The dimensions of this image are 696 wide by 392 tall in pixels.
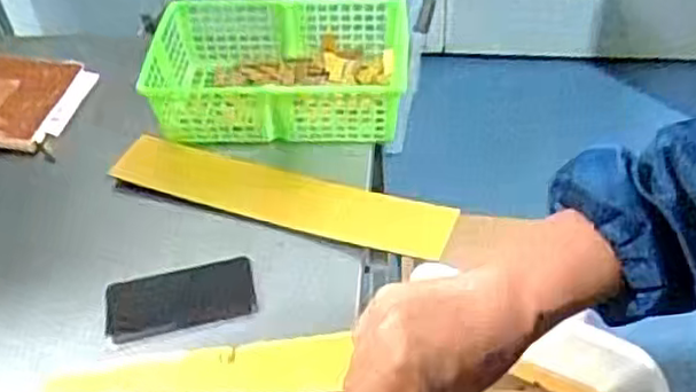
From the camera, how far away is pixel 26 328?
2.755ft

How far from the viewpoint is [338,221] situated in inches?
34.12

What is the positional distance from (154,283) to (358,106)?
13.05 inches

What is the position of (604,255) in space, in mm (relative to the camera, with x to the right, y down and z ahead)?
(143, 33, 428)

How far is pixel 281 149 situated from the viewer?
100.0 centimetres

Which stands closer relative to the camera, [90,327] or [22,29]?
[90,327]

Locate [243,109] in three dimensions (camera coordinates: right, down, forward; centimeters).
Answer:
(-12.9, -10.7, 94.6)

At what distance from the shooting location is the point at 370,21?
1054mm

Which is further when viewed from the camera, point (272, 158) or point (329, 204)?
point (272, 158)

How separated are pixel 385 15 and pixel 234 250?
398mm

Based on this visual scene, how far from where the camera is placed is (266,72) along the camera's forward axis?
3.514ft

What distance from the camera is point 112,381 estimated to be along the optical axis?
0.750 m

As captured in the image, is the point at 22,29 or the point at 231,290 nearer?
the point at 231,290

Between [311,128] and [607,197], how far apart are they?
0.596 meters

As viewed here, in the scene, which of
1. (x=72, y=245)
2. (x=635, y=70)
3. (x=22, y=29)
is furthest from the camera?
(x=22, y=29)

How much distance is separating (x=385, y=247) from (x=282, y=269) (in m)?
0.118

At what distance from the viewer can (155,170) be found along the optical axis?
94.7 cm

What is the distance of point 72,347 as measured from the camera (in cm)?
80.6

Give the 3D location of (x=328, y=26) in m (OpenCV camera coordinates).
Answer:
(-0.027, -0.235, 1.065)

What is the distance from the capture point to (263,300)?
0.829 meters

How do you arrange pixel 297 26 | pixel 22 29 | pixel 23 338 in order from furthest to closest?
pixel 22 29, pixel 297 26, pixel 23 338

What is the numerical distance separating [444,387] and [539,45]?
203.2 cm

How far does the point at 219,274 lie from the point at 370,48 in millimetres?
420
